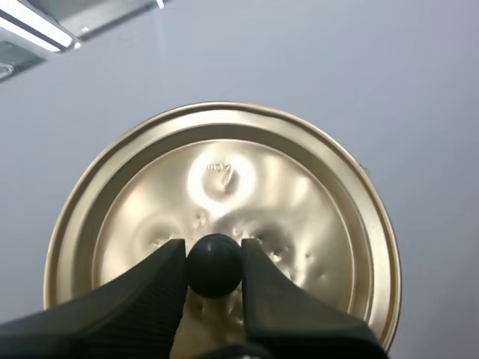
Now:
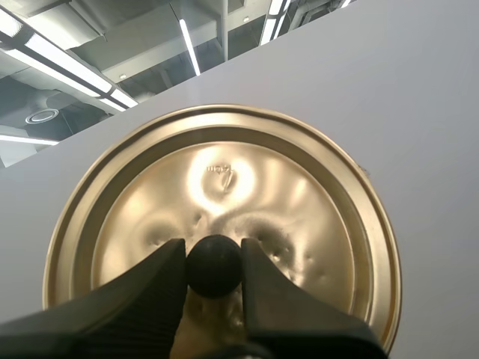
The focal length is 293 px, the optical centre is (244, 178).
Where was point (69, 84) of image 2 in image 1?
[22, 36]
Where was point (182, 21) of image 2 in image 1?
out of view
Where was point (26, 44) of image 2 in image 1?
out of view
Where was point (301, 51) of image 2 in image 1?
out of view
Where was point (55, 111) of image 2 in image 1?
[9, 67]
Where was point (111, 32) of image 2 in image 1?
out of view
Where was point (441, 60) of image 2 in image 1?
out of view
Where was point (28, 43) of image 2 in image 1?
out of view
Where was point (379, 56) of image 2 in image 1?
out of view
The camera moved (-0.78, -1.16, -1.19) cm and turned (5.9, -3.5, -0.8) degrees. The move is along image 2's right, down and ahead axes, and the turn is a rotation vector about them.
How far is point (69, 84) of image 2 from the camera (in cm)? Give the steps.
Same point in image 1: (22, 36)
Lens distortion: small
Without the rotation = (22, 36) rotated by (-5.9, 3.5, 0.8) degrees = (59, 74)
Disparity in x = 59 - 69 = -10 px
Pixels from centre = 59 - 244 = -185 px
Depth = (focal length × move right - pixels from centre × move ahead) / disparity = (293 × (-0.78) - (-185) × (-1.19)) / (-10) = (-228.54 - 220.15) / (-10) = -448.69 / (-10) = 44.9 cm
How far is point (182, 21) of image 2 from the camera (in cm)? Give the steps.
Same point in image 1: out of view, so can't triangulate
Estimated depth ≈ 42.0 cm
